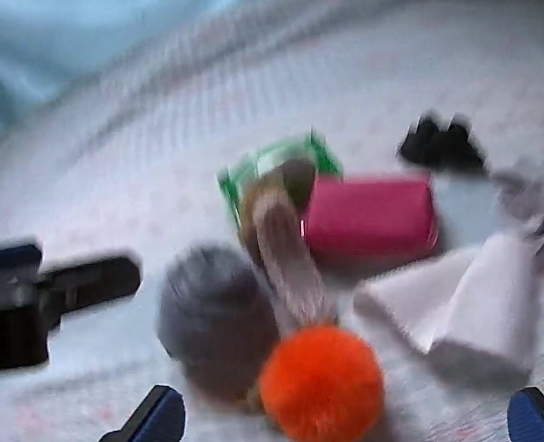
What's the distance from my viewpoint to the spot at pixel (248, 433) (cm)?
28.6 cm, roughly.
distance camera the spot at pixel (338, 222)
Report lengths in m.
Somewhere near 0.339 m.
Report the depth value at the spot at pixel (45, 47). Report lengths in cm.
That's 76.8 cm.
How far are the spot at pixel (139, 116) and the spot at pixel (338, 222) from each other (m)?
0.419 m or so.
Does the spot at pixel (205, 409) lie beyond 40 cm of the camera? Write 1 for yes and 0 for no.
0
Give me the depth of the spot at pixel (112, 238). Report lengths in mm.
Close to 462 mm.
